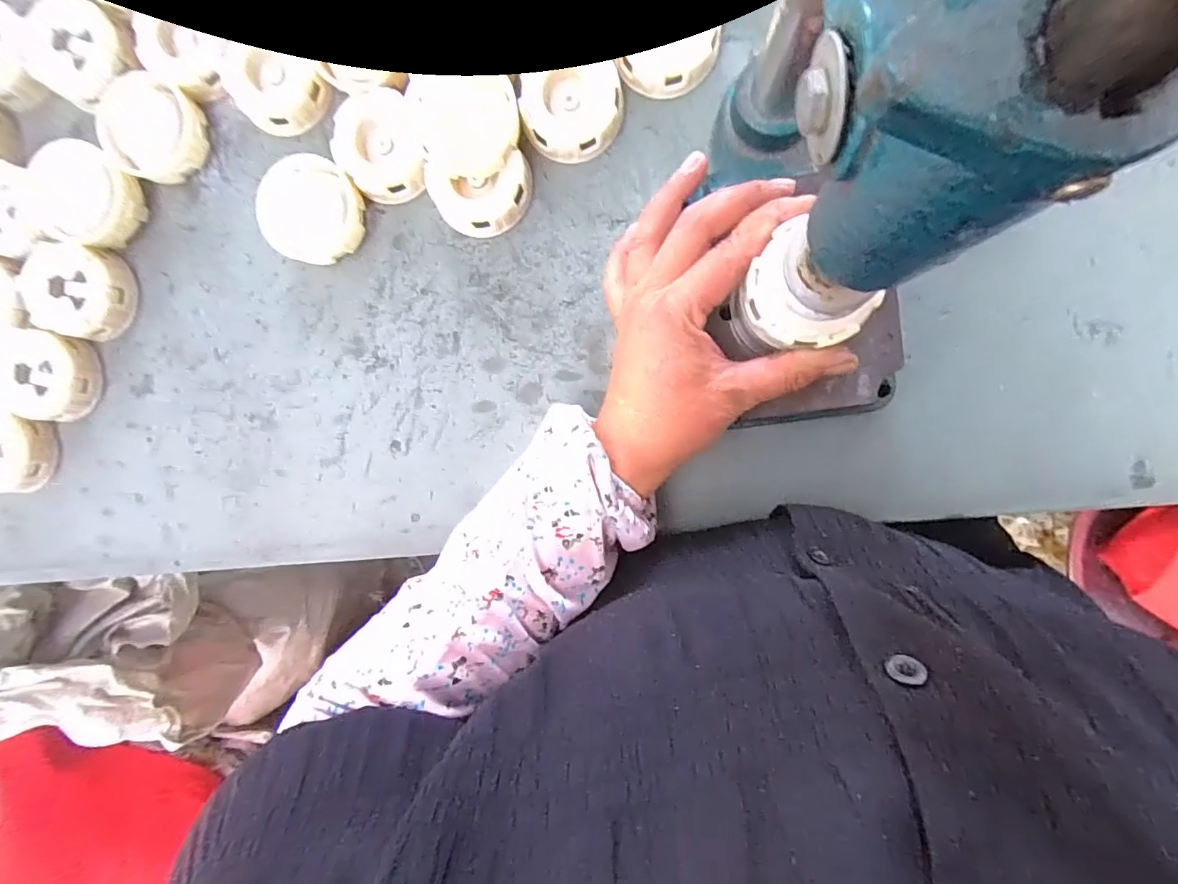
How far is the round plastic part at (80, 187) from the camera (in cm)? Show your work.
Edges: (29, 198), (145, 198)
Real size ≈ 8.0 cm
Apparent size = 145 − 29 = 116 px
Focal length ≈ 510 px
Depth = focal length × real size / apparent size = 510 × 8.0 / 116 = 35.2 cm
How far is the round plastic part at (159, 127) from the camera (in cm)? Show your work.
Edges: (95, 127), (207, 127)
Real size ≈ 7.7 cm
Apparent size = 207 − 95 = 112 px
Depth = focal length × real size / apparent size = 510 × 7.7 / 112 = 35.1 cm
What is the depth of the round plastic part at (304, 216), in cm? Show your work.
Edges: (311, 153), (311, 265)
Real size ≈ 7.3 cm
Apparent size = 265 − 153 = 112 px
Depth = focal length × real size / apparent size = 510 × 7.3 / 112 = 33.2 cm
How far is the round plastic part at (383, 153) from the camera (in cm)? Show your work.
Edges: (380, 87), (380, 204)
Real size ≈ 7.5 cm
Apparent size = 204 − 87 = 117 px
Depth = focal length × real size / apparent size = 510 × 7.5 / 117 = 32.7 cm
